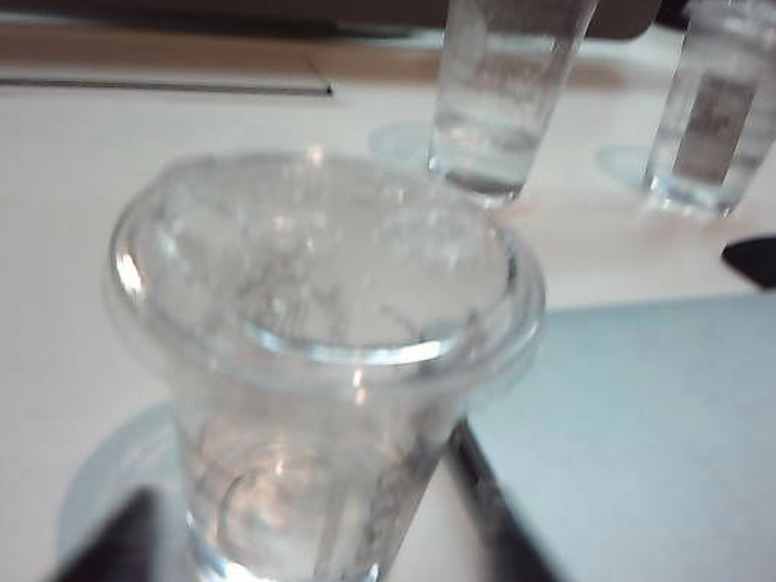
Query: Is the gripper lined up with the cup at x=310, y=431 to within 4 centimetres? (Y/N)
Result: Y
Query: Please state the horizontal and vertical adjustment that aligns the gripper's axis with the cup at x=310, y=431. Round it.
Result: left by 1 centimetre, down by 2 centimetres
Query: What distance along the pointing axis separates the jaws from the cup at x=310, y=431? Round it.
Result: 4 centimetres
